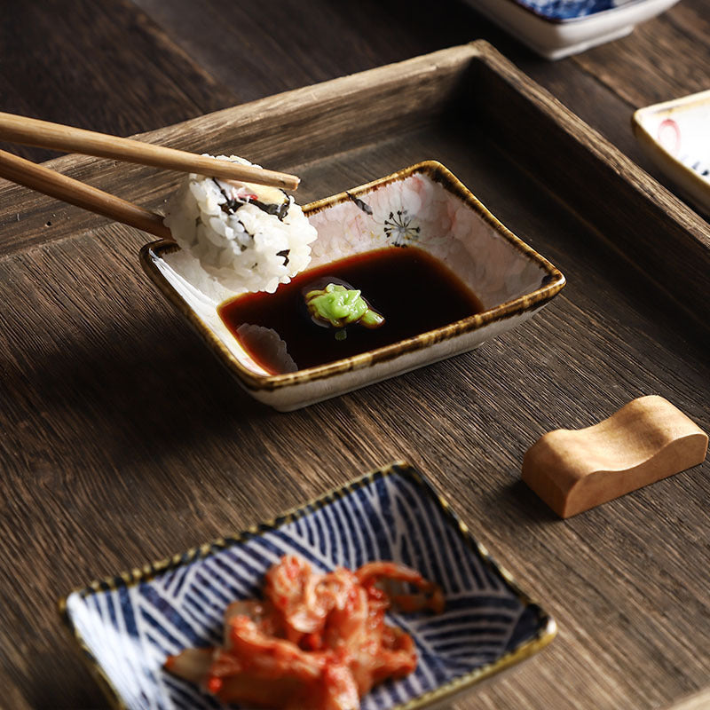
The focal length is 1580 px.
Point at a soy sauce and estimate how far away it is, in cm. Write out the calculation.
Position in the image: (382, 289)
Edge pixels: (233, 334), (464, 284)
Span in the image = sqrt((464 - 233)^2 + (334 - 284)^2) = 236 px
Physical span: about 6.1 cm
Depth = focal length * physical span / span in the image = 1580 * 6.1 / 236 = 40.8 cm
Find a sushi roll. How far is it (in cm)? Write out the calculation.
Position in the image: (240, 232)
Edge pixels: (171, 198), (308, 264)
Span in the image = sqrt((308 - 171)^2 + (264 - 198)^2) = 152 px
Physical span: about 3.6 cm
Depth = focal length * physical span / span in the image = 1580 * 3.6 / 152 = 37.4 cm
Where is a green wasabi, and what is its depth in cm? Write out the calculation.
Position in the image: (341, 307)
Edge pixels: (305, 296), (383, 319)
Span in the image = sqrt((383 - 305)^2 + (319 - 296)^2) = 81 px
Physical span: about 2.1 cm
Depth = focal length * physical span / span in the image = 1580 * 2.1 / 81 = 41.0 cm
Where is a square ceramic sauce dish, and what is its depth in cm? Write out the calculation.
Position in the image: (382, 232)
Edge pixels: (197, 328), (538, 254)
Span in the image = sqrt((538 - 197)^2 + (328 - 254)^2) = 349 px
Physical span: about 9.0 cm
Depth = focal length * physical span / span in the image = 1580 * 9.0 / 349 = 40.7 cm
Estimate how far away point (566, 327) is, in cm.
42.0
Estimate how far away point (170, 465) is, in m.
0.376
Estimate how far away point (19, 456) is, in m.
0.376
